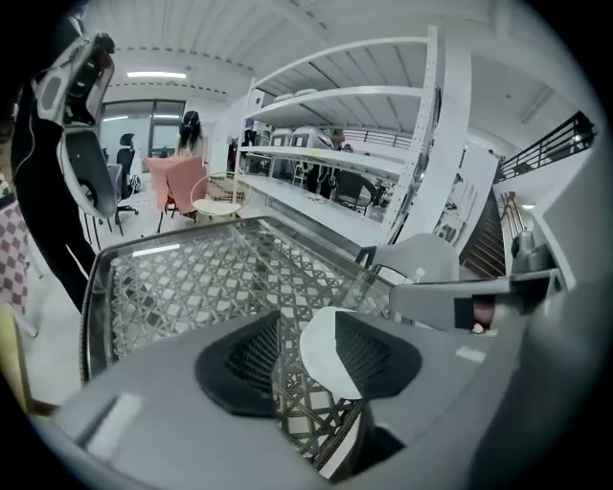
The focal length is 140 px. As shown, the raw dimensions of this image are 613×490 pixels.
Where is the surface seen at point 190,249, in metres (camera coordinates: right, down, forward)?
(-0.300, 0.018, 0.322)

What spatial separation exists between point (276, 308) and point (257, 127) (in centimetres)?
604.4

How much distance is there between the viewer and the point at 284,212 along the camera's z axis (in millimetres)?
2159

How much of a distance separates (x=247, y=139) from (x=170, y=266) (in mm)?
5324

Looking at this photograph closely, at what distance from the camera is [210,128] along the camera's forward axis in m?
3.090

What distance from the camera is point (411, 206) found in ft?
3.257

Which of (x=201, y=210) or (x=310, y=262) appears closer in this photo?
(x=310, y=262)

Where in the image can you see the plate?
(321, 349)

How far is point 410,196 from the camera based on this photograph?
0.985 metres

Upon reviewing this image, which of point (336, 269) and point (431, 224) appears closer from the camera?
point (336, 269)

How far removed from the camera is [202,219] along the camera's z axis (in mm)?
1832

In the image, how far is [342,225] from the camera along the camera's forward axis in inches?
35.68

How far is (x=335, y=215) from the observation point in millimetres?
1053

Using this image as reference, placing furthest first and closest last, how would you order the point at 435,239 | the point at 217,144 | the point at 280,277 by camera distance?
the point at 217,144
the point at 435,239
the point at 280,277

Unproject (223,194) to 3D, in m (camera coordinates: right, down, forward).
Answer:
(-1.698, -1.006, 2.730)

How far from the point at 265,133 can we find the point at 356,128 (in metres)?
1.049

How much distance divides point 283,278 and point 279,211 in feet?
6.619

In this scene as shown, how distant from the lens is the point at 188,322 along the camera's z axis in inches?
6.97
